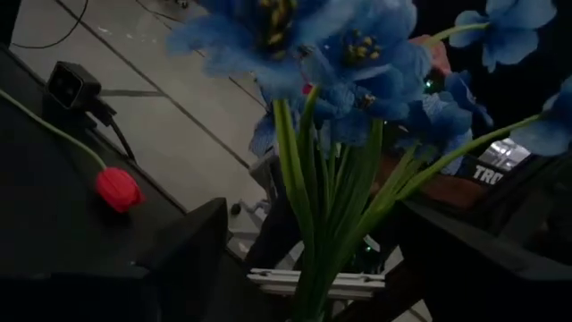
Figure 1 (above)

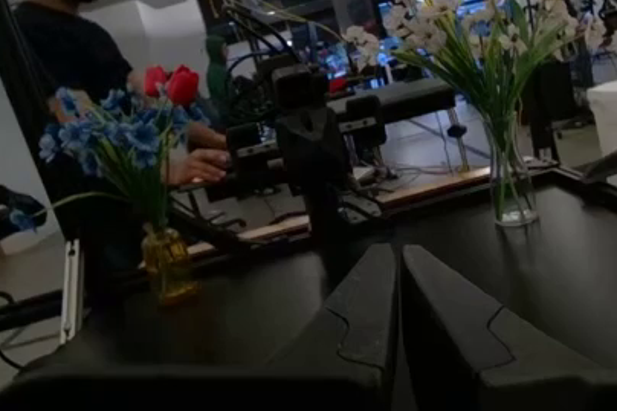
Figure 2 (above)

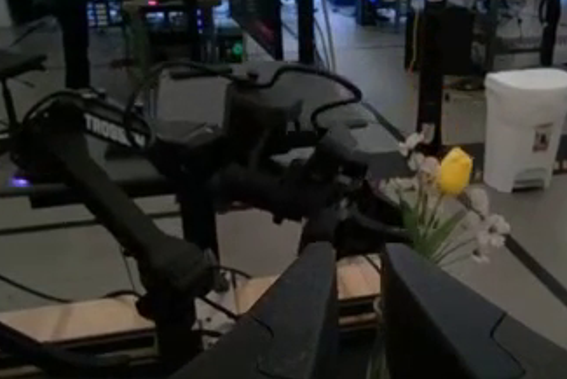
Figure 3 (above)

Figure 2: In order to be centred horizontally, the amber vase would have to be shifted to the right.
